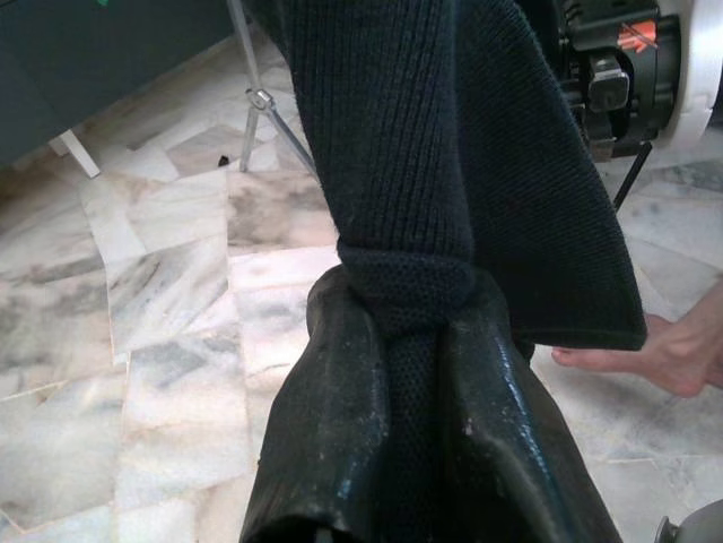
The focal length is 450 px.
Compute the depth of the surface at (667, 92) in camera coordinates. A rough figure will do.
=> 14 centimeters
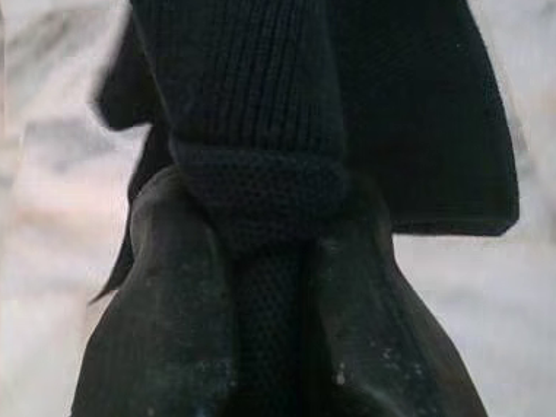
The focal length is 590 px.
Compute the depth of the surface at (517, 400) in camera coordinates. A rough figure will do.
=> 77 centimeters
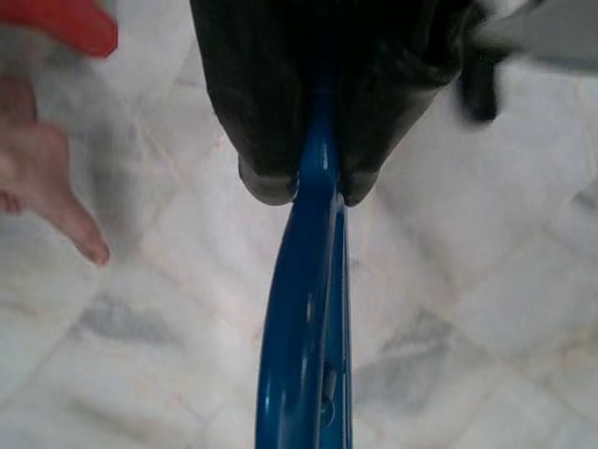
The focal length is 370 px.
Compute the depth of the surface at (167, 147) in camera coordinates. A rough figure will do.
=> 63 centimeters
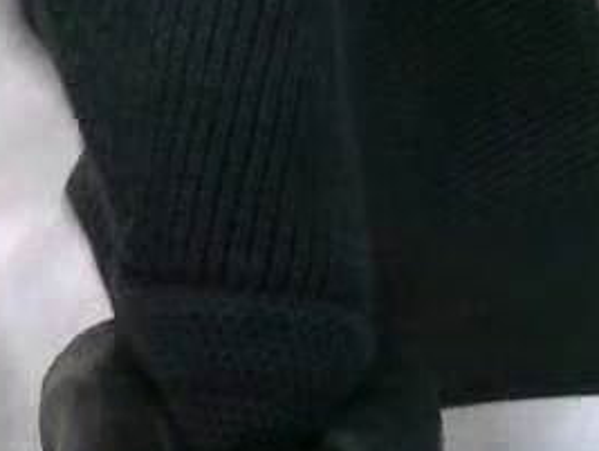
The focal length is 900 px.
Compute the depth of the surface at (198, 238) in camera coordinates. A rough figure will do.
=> 7 centimeters
